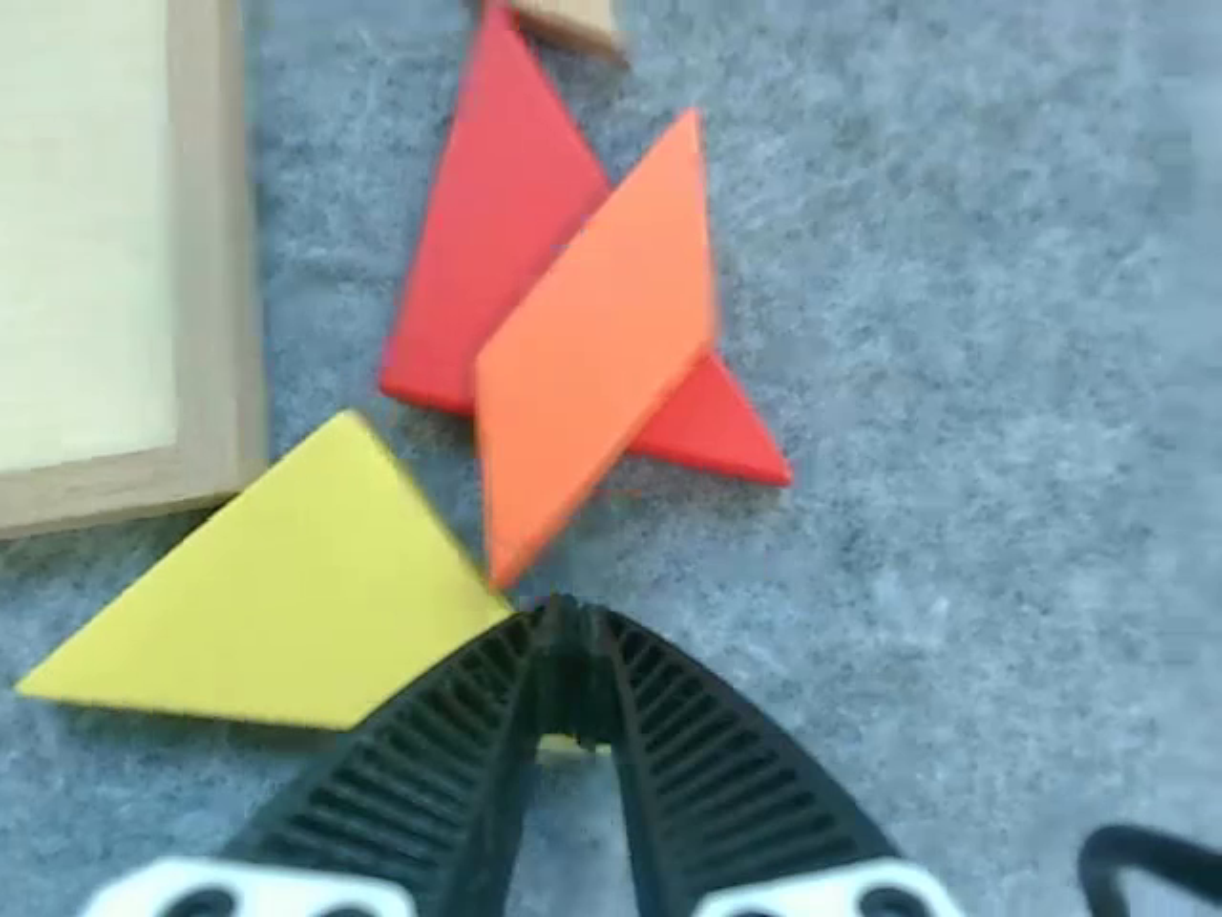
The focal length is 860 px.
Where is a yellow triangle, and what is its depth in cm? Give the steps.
Location: (289, 612)
Edges: (180, 543), (328, 728)
Size in the image = sqrt((328 - 180)**2 + (728 - 543)**2) = 237 px
Physical size ~ 3.8 cm
Depth = focal length * physical size / size in the image = 860 * 3.8 / 237 = 13.8 cm
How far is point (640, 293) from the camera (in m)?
0.128
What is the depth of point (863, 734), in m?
0.132
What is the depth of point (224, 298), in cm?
14.4
